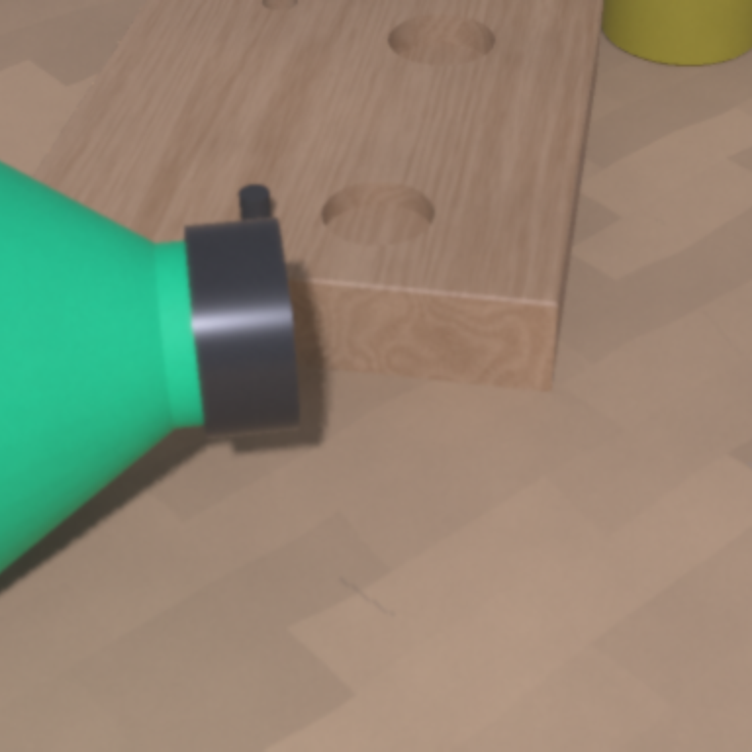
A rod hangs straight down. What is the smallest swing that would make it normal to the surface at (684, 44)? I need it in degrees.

Approximately 90 degrees

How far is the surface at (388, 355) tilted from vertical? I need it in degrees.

Approximately 0 degrees

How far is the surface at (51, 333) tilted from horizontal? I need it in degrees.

Approximately 56 degrees

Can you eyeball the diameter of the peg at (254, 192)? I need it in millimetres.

Approximately 5 millimeters

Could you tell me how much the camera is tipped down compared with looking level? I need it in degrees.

Approximately 40 degrees

